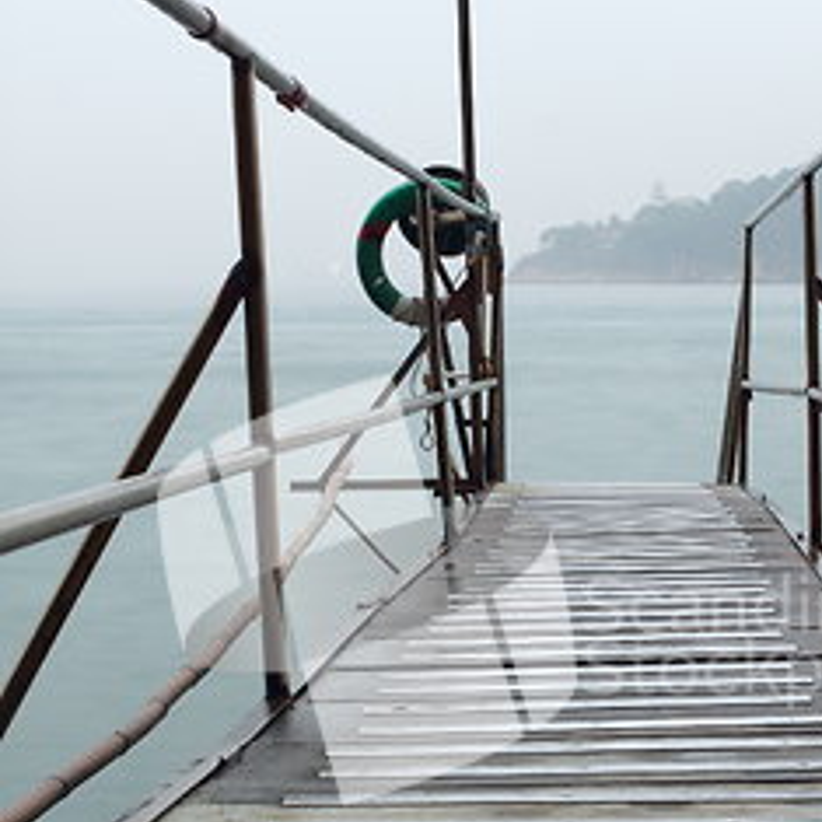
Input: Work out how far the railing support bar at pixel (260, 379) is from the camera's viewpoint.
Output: 3.49 metres
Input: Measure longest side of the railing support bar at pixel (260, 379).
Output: 1.19 metres
